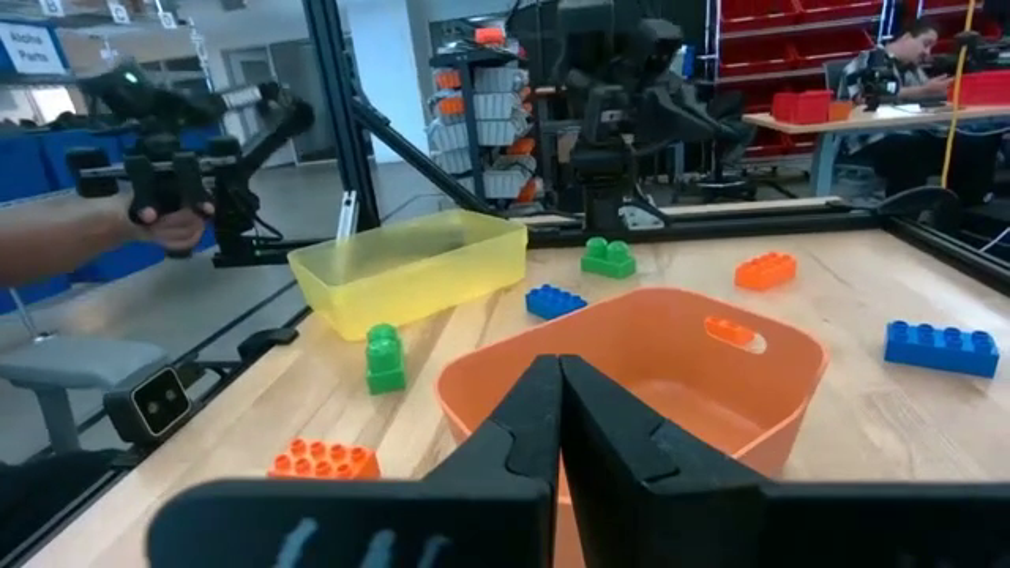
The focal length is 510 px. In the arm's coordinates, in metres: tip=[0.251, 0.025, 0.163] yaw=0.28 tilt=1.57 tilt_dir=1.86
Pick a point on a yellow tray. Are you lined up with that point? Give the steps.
Yellow tray: pixel (412, 267)
Where the gripper would land if lowered straight down: below the picture
Error right in the picture ≈ -0.126 m
Error up in the picture ≈ 0.415 m
Picture right, in the arm's axes = (cos(yaw), sin(yaw)) = (cos(0.28), sin(0.28)) = (0.961, 0.276)
Picture up, in the arm's axes = (-sin(yaw), cos(yaw)) = (-0.276, 0.961)
Move = error right × picture right + error up × picture up = -0.126 × (0.961, 0.276) + 0.415 × (-0.276, 0.961) = (-0.236, 0.364) m
Target = tip + move = (0.251, 0.025) + (-0.236, 0.364) = (0.015, 0.389) m
Distance to move = √((-0.236)² + 0.364²) = 0.434 m
Lined up (within 0.02 m)? 0.434 ≥ 0.02, so no
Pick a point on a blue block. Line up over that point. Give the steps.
Blue block: pixel (952, 349)
Where the gripper would land if lowered straight down: below the picture
Error right in the picture ≈ 0.297 m
Error up in the picture ≈ 0.233 m
Picture right, in the arm's axes = (cos(yaw), sin(yaw)) = (cos(0.28), sin(0.28)) = (0.961, 0.276)
Picture up, in the arm's axes = (-sin(yaw), cos(yaw)) = (-0.276, 0.961)
Move = error right × picture right + error up × picture up = 0.297 × (0.961, 0.276) + 0.233 × (-0.276, 0.961) = (0.221, 0.306) m
Target = tip + move = (0.251, 0.025) + (0.221, 0.306) = (0.472, 0.331) m
Distance to move = √(0.221² + 0.306²) = 0.377 m
Lined up already (within 0.02 m)? 0.377 ≥ 0.02, so no
